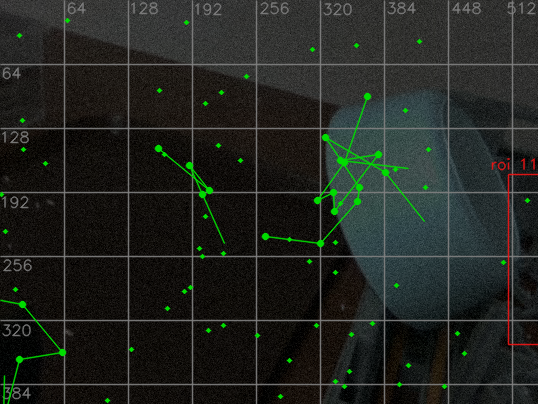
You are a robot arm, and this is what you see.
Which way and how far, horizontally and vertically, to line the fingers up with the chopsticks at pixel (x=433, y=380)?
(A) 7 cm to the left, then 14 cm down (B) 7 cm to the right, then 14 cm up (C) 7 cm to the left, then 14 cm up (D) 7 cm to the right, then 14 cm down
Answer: (D) 7 cm to the right, then 14 cm down
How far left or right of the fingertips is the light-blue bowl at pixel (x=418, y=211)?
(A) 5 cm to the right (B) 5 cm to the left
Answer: (A) 5 cm to the right
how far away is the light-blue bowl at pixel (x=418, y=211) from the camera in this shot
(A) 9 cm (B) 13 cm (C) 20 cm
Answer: (C) 20 cm
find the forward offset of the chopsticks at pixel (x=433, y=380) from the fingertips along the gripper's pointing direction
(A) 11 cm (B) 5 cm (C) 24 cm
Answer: (A) 11 cm
